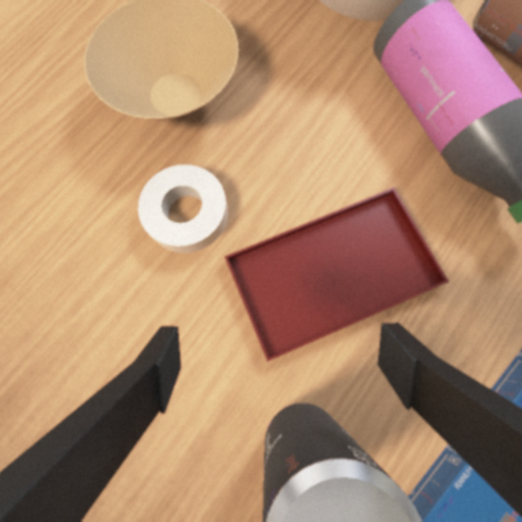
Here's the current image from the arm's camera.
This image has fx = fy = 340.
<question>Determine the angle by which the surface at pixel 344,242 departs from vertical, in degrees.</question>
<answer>90 degrees</answer>
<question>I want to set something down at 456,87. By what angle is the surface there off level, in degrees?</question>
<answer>39 degrees</answer>
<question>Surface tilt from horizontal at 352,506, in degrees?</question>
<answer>0 degrees</answer>
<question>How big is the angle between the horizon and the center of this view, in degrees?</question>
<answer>75 degrees</answer>
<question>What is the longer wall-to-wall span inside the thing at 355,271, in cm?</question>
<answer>14.2 cm</answer>
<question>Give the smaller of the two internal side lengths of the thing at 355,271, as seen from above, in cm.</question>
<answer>8.0 cm</answer>
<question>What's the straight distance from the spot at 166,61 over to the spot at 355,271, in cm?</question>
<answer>25.1 cm</answer>
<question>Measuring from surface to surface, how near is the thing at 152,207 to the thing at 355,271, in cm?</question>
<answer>1.8 cm</answer>
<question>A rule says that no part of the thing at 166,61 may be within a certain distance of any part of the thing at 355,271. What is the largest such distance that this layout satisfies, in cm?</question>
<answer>10.9 cm</answer>
